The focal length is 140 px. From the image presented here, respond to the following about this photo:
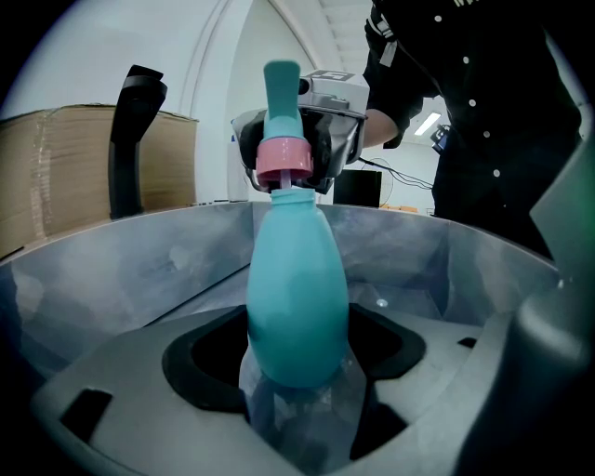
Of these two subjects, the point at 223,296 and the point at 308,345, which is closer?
the point at 308,345

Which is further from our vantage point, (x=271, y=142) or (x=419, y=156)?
(x=419, y=156)

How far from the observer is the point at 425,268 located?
17.6 cm

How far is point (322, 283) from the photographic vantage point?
62 millimetres

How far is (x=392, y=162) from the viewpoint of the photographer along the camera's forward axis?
9.662ft

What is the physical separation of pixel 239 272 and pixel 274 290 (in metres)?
0.227

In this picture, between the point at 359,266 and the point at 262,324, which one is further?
the point at 359,266

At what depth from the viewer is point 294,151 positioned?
0.224 feet

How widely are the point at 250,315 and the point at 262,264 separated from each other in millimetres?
32

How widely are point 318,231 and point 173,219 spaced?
181 mm

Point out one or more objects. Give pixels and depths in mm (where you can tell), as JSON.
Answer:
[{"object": "spray bottle", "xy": [298, 288], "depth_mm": 60}, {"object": "metal basin", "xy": [139, 271]}]

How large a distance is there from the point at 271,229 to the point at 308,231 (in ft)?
0.058

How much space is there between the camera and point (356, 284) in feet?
0.726

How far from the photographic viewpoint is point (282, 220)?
6.4 cm

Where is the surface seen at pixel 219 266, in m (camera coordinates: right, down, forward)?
(-0.133, 0.050, 0.219)

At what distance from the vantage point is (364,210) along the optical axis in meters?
0.194

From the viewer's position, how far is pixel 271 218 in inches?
2.63

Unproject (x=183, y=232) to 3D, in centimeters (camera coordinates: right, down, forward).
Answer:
(-15.0, -0.5, 15.5)
